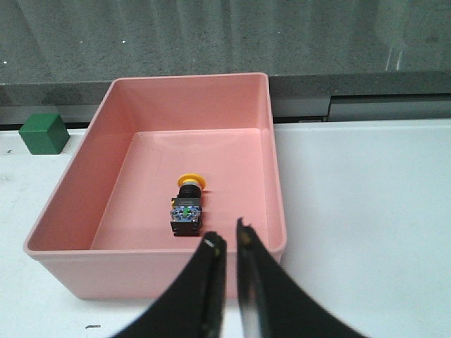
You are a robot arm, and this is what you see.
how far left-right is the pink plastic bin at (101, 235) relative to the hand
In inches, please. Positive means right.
-6.3
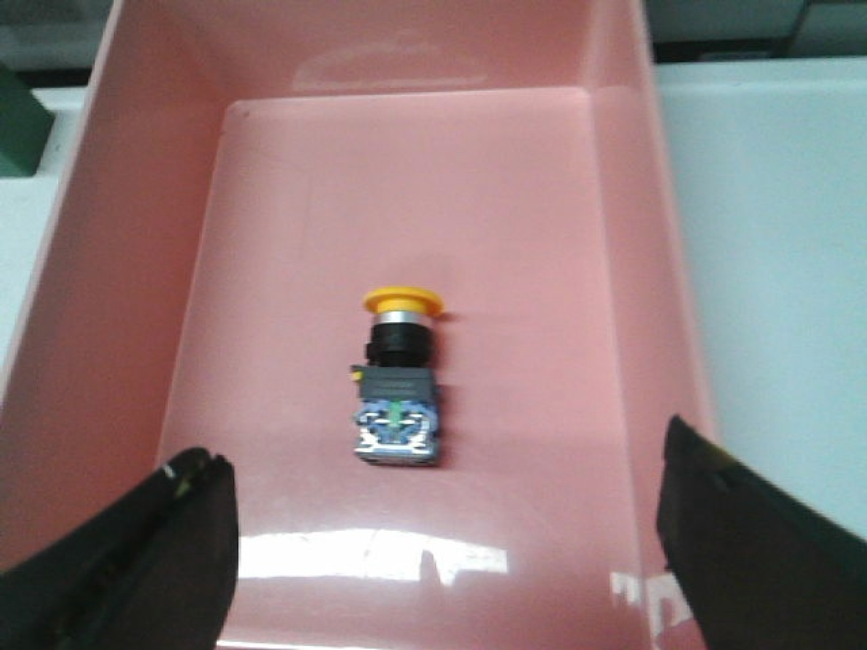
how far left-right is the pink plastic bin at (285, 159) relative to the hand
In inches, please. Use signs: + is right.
-3.5
